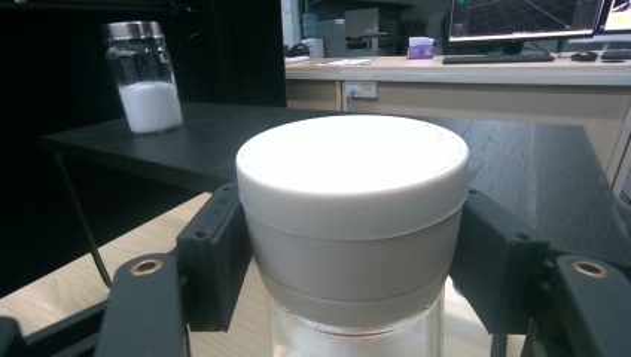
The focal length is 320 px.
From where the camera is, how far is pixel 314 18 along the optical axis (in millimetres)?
4745

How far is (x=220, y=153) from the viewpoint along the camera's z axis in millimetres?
240

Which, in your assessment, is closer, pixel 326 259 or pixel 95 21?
pixel 326 259

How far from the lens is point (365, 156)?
7.5 cm

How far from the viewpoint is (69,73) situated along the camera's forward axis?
38.48 inches

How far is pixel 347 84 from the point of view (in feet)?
5.39

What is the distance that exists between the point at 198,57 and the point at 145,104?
117.5 cm

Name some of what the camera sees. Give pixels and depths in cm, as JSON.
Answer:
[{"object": "white lid", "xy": [353, 216], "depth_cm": 6.2}, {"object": "metal lid", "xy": [133, 30], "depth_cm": 28.4}]

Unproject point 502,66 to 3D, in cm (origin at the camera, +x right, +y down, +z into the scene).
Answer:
(71.7, -43.1, 123.3)

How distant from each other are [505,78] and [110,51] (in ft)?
4.33

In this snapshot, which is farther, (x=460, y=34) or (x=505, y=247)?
(x=460, y=34)

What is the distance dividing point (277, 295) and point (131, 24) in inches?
11.89

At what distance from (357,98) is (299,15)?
3759 mm

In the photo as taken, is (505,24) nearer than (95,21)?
No

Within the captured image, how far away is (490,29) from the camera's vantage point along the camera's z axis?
154.6cm

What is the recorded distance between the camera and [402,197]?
6.2 cm

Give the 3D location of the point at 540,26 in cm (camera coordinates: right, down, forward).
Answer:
(102.1, -69.1, 145.2)

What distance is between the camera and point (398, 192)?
0.06 meters
